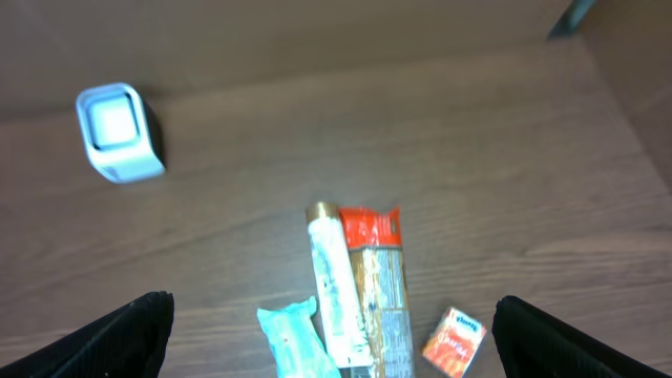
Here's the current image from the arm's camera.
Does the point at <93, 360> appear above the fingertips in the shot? no
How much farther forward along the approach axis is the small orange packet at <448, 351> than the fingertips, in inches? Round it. about 9 in
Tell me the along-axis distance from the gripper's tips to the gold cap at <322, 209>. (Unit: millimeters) about 347 mm
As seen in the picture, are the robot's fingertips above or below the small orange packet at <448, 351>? above
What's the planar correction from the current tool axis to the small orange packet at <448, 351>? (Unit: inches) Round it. right by 6 in, then down by 11 in
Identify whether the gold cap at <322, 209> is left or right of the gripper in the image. left
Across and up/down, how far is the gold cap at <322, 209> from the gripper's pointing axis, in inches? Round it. left by 1 in, then down by 6 in
